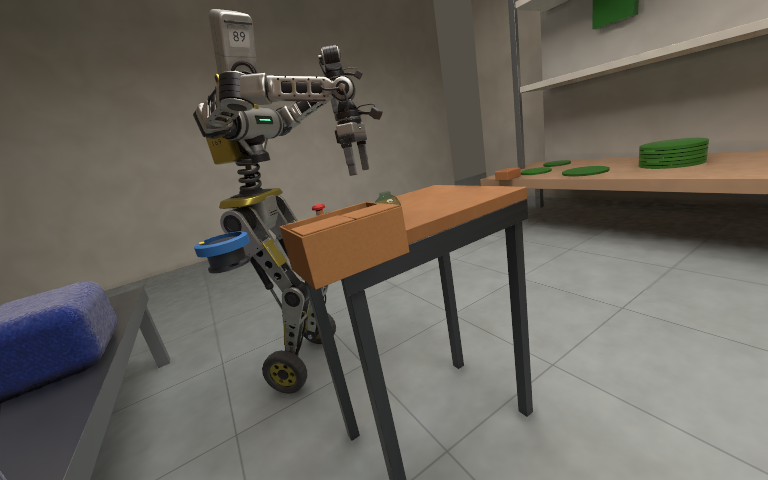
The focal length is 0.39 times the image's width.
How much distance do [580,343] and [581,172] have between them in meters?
1.533

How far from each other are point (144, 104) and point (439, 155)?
4304mm

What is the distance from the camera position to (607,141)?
296.4 cm

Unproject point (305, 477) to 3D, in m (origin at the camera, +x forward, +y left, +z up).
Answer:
(1.069, 0.264, -0.799)

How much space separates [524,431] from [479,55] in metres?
4.395

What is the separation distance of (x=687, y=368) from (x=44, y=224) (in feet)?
16.765

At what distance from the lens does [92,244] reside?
3480 mm

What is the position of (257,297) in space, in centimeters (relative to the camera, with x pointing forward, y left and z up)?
(261.3, 104.0, -47.3)

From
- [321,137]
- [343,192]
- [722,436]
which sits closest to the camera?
[722,436]

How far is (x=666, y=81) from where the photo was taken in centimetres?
250.0

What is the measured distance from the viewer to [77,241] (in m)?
3.412

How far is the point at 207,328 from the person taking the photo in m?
2.246

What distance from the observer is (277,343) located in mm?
1893

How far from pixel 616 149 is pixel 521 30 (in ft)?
5.839

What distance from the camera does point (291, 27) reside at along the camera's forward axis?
416.8cm

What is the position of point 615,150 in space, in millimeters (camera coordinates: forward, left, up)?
(2932, -2137, 826)

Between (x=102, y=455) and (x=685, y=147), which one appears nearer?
(x=102, y=455)

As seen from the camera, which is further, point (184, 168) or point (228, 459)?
point (184, 168)

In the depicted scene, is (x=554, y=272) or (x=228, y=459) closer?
(x=228, y=459)

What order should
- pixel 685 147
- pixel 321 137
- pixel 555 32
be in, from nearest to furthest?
1. pixel 685 147
2. pixel 555 32
3. pixel 321 137

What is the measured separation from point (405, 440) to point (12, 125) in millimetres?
4483

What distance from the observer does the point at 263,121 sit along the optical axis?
1263mm

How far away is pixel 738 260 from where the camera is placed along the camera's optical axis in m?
1.836
